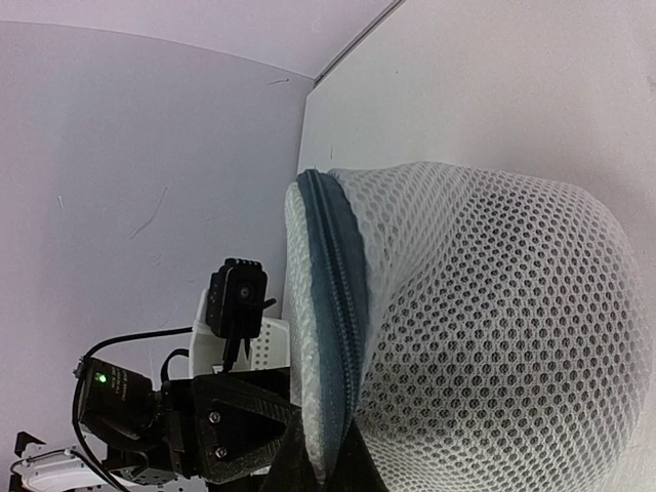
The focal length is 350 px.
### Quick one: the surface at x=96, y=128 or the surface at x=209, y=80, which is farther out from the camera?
The surface at x=209, y=80.

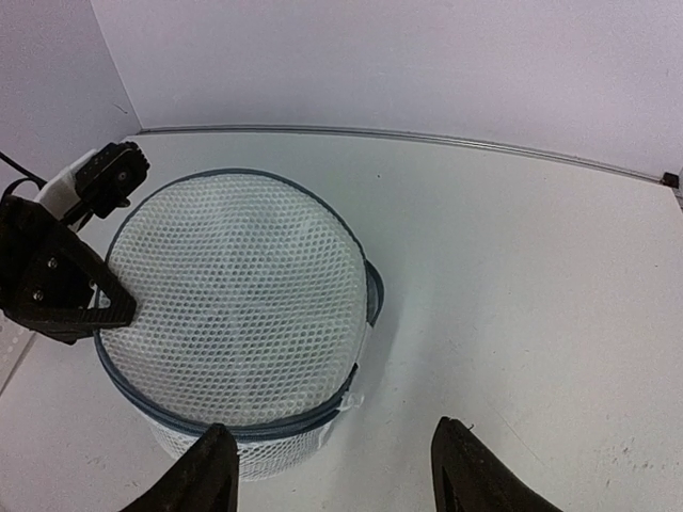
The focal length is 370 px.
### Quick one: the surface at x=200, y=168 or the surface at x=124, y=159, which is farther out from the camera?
The surface at x=200, y=168.

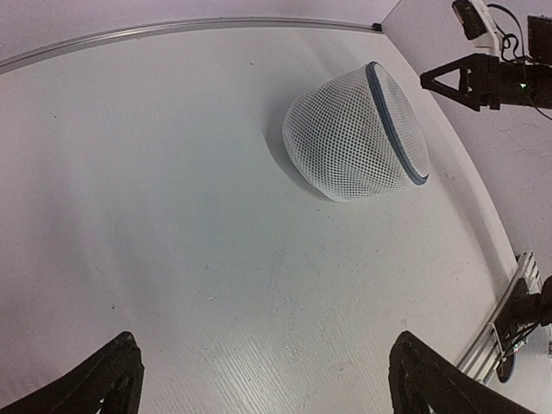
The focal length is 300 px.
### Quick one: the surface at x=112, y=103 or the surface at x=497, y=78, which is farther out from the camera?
The surface at x=112, y=103.

